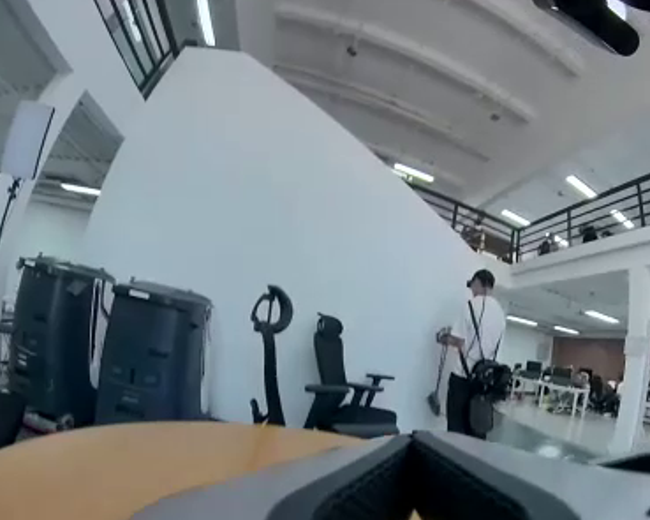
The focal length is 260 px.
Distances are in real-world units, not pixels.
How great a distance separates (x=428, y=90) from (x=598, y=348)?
9358 millimetres

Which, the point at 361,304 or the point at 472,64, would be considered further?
the point at 472,64

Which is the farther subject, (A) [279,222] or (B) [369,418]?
(A) [279,222]

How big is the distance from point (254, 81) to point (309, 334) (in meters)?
2.695

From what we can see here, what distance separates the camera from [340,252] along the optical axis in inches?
98.32

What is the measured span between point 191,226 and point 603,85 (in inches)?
266.57

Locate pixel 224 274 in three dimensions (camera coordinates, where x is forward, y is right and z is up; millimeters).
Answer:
(2316, -849, -105)

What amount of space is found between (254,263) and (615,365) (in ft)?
33.428

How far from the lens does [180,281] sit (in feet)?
7.446

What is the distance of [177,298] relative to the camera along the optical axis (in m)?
1.600

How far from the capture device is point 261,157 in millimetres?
2604

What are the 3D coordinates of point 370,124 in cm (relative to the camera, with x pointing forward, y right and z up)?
(675.3, 103.3, 360.7)

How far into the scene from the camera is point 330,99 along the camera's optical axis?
20.745ft

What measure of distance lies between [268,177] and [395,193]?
4.133 ft

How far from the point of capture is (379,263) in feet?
8.311

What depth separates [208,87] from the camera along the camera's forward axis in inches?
106.72

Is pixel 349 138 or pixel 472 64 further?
pixel 472 64

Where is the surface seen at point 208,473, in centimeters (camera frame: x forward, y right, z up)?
(40.7, -24.2, -37.1)

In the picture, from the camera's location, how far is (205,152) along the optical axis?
254.7 centimetres

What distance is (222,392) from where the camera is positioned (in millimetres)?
2084

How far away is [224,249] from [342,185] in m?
1.228
